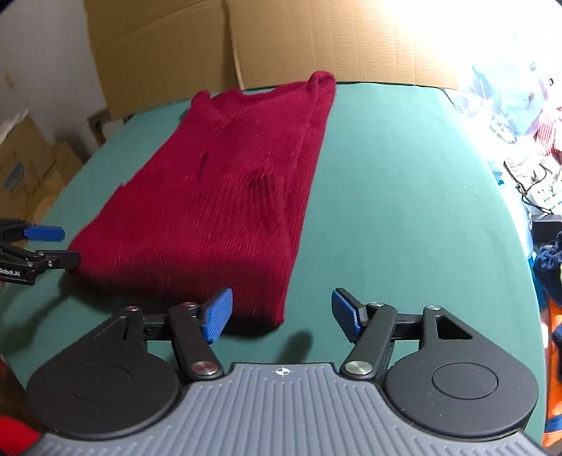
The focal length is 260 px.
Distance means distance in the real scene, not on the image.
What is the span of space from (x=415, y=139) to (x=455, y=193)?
129 millimetres

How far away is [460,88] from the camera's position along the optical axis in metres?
0.381

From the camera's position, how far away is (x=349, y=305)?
0.109 m

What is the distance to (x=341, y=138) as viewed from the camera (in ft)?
1.243

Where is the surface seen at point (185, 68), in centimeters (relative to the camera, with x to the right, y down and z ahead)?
(-21.8, -36.0, 45.6)

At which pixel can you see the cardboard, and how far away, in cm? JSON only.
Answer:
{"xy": [316, 39], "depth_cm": 38.4}

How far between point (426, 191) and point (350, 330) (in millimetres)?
244

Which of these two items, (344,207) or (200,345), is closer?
(200,345)

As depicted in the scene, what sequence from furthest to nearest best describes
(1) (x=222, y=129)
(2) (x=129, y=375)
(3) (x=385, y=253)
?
(1) (x=222, y=129)
(3) (x=385, y=253)
(2) (x=129, y=375)

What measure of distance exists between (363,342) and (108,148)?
1.991 ft

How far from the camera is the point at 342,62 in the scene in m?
0.405

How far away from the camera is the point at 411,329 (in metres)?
0.088

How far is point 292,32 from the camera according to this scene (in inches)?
15.02

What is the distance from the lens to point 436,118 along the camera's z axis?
1.267 ft

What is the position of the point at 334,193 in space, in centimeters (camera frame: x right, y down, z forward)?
(5.7, -4.9, 30.1)

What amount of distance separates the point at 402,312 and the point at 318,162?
0.744 feet

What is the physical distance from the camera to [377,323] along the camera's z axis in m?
0.084

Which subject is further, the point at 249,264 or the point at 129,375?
the point at 249,264
